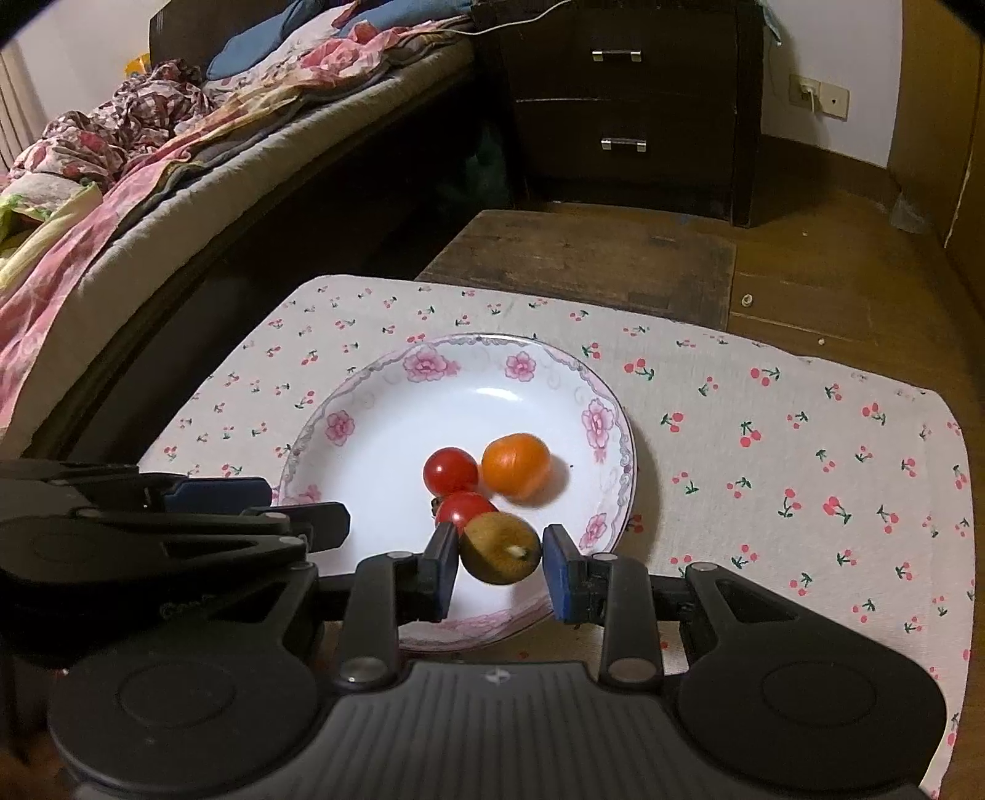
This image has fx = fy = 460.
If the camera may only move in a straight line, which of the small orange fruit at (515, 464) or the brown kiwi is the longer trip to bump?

The small orange fruit.

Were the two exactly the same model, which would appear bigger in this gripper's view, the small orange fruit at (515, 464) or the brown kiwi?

The brown kiwi.

